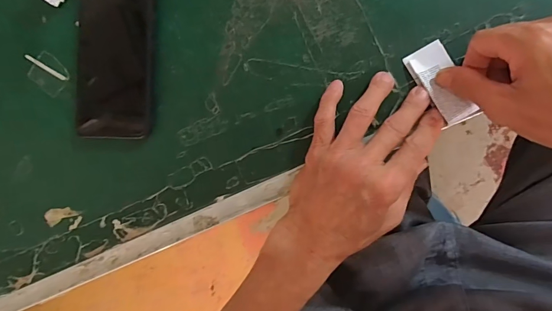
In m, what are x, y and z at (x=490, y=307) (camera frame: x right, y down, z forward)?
(0.211, 0.149, 0.355)

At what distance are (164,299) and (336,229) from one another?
104.0 cm

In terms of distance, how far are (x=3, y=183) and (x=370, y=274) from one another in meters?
0.405

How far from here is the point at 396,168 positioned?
0.273m

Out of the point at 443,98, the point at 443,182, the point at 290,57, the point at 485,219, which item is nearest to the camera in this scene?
the point at 443,98

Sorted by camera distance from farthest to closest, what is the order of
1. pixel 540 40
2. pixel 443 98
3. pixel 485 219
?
pixel 485 219, pixel 443 98, pixel 540 40

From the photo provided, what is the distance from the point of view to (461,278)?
0.405 m

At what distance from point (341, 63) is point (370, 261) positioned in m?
0.216

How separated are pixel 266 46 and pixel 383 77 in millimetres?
113

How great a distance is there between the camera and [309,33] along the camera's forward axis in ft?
1.077

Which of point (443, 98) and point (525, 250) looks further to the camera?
point (525, 250)

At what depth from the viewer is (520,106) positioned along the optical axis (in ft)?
0.820

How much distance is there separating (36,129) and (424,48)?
1.298 feet

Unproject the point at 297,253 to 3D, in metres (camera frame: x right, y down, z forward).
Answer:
(0.018, 0.081, 0.302)

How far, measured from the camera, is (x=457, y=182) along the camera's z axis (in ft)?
3.262

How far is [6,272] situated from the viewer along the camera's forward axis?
38.6 cm

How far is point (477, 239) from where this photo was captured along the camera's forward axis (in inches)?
15.93

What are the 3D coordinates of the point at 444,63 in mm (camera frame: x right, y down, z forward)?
(148, -81, 309)

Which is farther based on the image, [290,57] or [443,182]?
[443,182]

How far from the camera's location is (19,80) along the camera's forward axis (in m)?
0.373

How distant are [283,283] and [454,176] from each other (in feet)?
2.807

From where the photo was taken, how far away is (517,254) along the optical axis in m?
0.382
